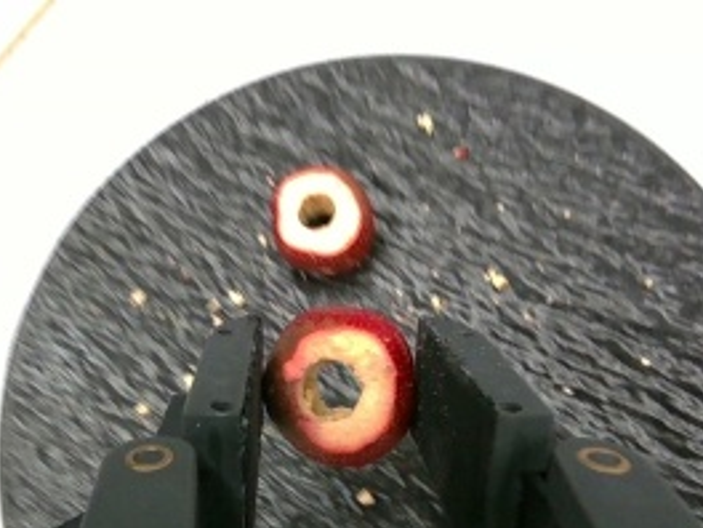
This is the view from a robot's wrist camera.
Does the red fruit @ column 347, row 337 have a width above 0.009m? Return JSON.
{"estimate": true}
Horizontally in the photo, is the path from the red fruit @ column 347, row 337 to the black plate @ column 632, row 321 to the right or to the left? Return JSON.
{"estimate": "right"}
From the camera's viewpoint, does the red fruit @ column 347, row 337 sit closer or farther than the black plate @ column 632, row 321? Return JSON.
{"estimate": "closer"}
